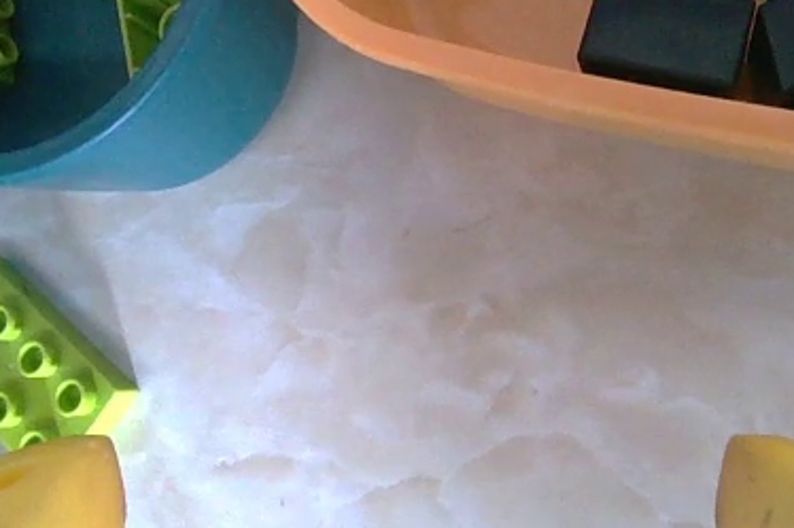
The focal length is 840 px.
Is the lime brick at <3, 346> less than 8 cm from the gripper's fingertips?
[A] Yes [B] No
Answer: B
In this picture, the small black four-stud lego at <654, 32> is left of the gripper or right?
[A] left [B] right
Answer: B
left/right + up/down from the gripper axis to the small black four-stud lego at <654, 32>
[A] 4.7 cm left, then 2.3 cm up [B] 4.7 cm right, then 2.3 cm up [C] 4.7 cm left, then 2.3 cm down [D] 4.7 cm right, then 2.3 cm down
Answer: B
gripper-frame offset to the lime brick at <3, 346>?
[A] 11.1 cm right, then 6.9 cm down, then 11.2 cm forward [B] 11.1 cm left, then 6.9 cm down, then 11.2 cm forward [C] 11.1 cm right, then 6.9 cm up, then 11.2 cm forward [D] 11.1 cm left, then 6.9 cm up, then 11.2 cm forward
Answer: B
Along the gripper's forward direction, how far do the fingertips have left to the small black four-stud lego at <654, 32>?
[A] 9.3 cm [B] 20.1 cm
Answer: A
